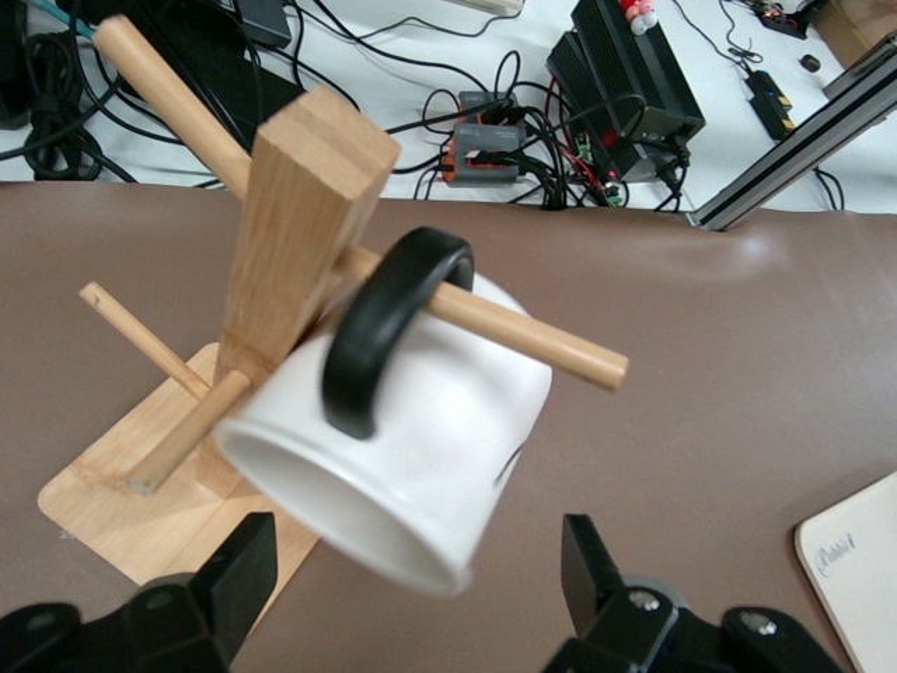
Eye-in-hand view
Horizontally in the image, the mug @ x=398, y=450 is, relative to the peg @ x=540, y=340, to the left.
The peg @ x=540, y=340 is the target; the vertical direction the mug @ x=398, y=450 needs to travel in the image is up.
